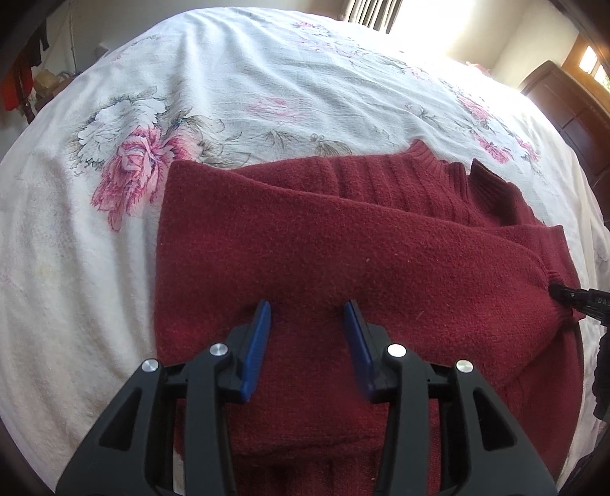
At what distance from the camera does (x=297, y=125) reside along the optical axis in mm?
221

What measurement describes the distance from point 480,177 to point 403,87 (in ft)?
0.922

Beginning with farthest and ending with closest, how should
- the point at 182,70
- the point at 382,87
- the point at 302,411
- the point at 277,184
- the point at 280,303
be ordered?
the point at 382,87 → the point at 182,70 → the point at 277,184 → the point at 280,303 → the point at 302,411

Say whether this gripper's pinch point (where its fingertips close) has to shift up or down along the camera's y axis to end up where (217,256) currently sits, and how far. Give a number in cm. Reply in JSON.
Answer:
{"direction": "up", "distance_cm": 3.2}

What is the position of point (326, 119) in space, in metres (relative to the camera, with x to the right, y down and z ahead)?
(0.023, -0.151, 0.240)

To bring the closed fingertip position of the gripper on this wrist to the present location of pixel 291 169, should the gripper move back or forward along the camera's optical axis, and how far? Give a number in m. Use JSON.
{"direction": "forward", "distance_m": 0.037}

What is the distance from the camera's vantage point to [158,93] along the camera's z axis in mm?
226

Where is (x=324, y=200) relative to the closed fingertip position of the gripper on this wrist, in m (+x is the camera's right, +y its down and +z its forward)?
(0.011, -0.065, 0.011)

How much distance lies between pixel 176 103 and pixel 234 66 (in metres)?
0.173

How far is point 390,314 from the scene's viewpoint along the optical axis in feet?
0.380

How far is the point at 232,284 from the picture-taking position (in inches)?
4.30

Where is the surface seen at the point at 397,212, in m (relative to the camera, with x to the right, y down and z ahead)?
(0.061, -0.026, 0.149)

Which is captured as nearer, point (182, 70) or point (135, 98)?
point (135, 98)

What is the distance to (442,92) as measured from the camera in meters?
0.413

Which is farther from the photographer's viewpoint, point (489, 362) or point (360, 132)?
point (360, 132)

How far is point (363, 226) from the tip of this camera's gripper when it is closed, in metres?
0.060

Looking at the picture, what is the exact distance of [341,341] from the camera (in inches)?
4.20

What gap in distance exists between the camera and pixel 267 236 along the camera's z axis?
123 millimetres

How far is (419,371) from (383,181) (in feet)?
0.489

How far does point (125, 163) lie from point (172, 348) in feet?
0.488

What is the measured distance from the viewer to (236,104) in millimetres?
232

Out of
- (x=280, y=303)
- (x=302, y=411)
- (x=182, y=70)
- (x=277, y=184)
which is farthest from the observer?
(x=182, y=70)

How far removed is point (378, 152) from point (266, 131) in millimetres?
113

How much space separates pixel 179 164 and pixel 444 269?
181 millimetres

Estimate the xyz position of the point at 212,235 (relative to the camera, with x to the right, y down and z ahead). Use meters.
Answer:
(-0.050, -0.008, 0.117)

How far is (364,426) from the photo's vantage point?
85 millimetres

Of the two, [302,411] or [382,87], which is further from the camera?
[382,87]
